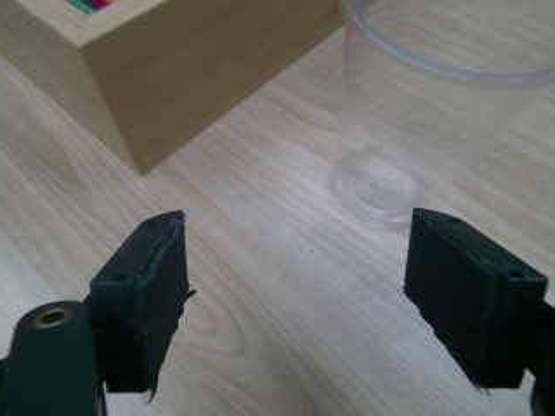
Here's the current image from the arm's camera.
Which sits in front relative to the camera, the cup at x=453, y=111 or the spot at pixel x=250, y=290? The cup at x=453, y=111.
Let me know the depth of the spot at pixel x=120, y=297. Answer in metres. 0.065 m.
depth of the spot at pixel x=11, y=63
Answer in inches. 8.7 in.
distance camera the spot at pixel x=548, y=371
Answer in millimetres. 65 mm.
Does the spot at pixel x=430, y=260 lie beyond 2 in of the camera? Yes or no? Yes.
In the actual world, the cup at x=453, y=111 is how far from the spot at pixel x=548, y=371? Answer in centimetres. 6.8 cm.
